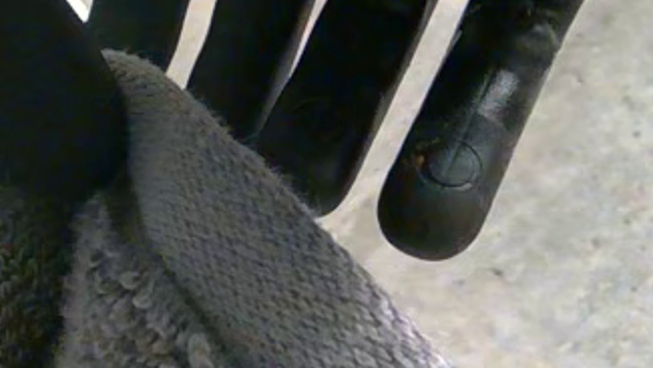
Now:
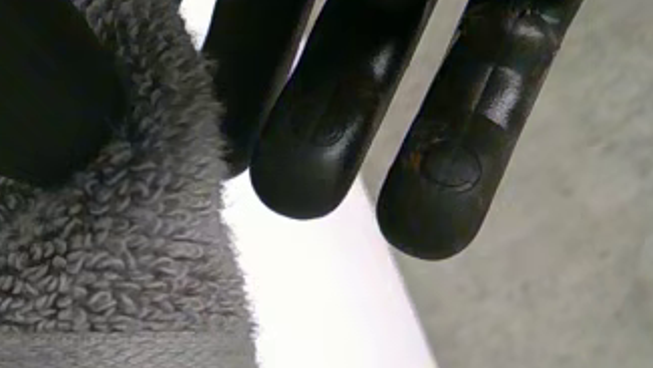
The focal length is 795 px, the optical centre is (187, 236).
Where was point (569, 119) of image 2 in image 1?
[534, 327]
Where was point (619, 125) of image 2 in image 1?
[578, 325]
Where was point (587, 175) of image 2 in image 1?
out of view
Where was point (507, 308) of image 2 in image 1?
out of view
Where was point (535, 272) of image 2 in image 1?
out of view
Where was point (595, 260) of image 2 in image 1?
out of view
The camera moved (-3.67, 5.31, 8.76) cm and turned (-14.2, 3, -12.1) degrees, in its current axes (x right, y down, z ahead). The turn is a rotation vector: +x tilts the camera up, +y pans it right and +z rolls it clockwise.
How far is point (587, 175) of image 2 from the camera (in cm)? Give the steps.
Same point in image 1: out of view, so can't triangulate
Depth by eye ≈ 58.2 cm
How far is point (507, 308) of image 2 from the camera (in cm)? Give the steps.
Same point in image 1: out of view, so can't triangulate
Depth by eye ≈ 61.3 cm
